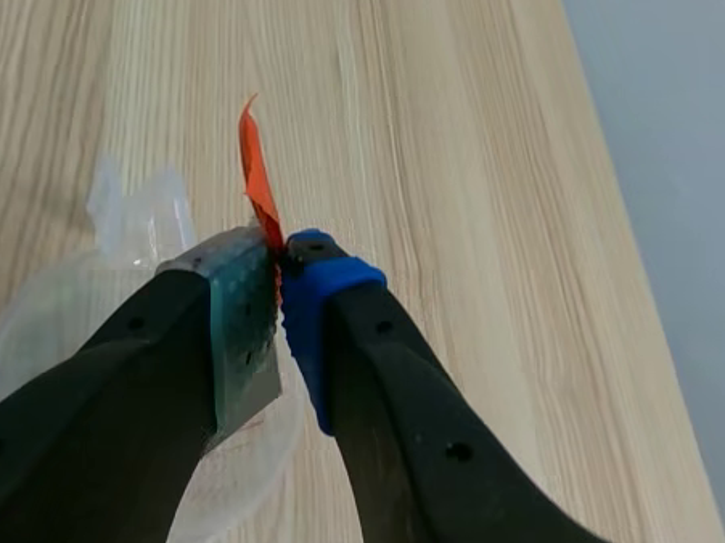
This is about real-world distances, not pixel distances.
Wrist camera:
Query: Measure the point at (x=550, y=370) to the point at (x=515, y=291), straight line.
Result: 5.2 centimetres
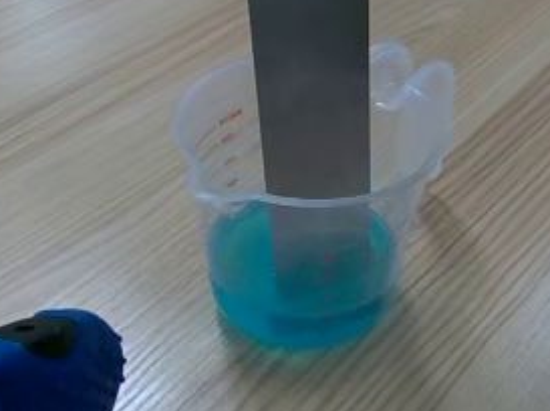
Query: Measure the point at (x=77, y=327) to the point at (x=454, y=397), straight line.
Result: 22.0 centimetres
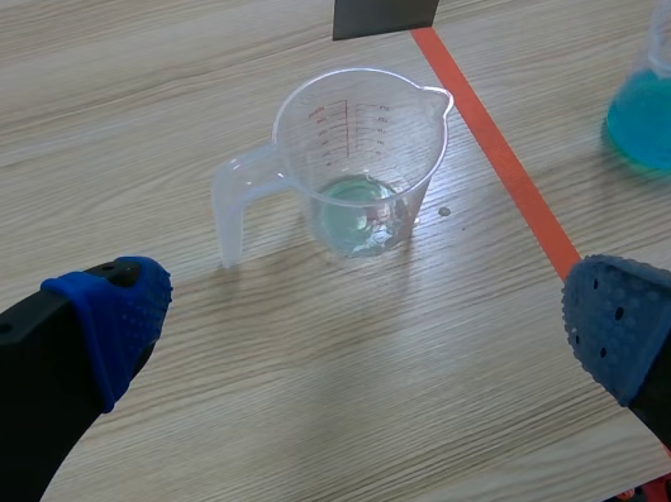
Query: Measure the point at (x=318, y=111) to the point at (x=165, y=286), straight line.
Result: 21.9 centimetres
